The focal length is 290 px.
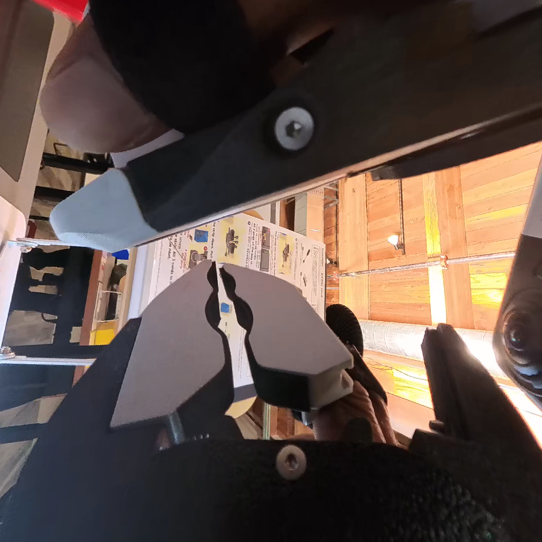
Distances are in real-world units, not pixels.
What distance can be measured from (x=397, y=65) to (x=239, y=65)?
0.074 feet

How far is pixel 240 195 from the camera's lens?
0.044 m

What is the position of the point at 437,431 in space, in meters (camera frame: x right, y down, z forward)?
(0.034, 0.031, 0.057)

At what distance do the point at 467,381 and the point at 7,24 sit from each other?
1.607ft

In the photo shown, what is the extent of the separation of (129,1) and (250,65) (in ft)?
0.057

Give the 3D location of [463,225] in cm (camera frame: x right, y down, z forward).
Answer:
(179.0, -43.0, 249.2)

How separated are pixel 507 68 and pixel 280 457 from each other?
6.8cm

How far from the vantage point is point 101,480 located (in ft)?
0.174

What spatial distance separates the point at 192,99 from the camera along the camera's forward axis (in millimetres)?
44

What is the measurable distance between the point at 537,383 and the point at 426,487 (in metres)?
0.056

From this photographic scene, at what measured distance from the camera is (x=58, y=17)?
0.425m

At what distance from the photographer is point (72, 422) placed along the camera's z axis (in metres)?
0.063

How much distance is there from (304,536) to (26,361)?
0.442 m

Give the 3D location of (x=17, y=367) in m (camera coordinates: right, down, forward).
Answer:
(-1.260, 0.470, 1.581)

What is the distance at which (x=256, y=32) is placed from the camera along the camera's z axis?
1.53 inches

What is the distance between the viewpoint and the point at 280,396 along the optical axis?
81 mm

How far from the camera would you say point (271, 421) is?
16.117 ft

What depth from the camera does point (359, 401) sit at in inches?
3.26
